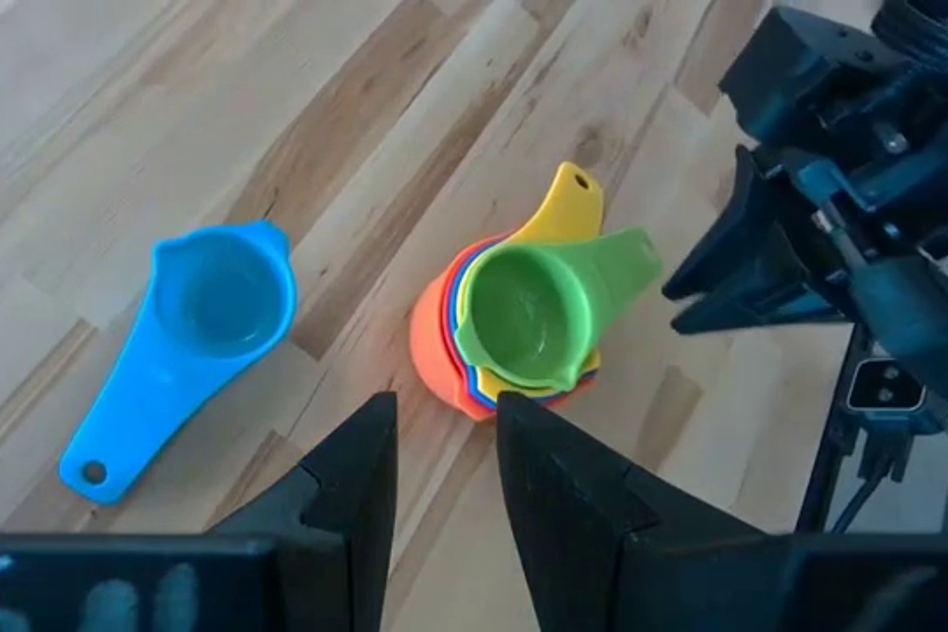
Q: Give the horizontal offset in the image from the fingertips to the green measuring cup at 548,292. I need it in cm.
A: Right by 6.1 centimeters
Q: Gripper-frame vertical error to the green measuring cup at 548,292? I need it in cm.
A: Down by 2.7 centimeters
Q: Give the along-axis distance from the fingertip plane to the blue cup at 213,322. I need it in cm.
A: Roughly 15.8 centimeters
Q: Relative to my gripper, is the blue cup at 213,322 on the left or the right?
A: Left
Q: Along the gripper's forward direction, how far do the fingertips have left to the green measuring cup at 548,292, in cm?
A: Roughly 17.1 centimeters
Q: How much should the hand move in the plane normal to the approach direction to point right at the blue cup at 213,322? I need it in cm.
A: Left by 10.1 centimeters, down by 3.8 centimeters
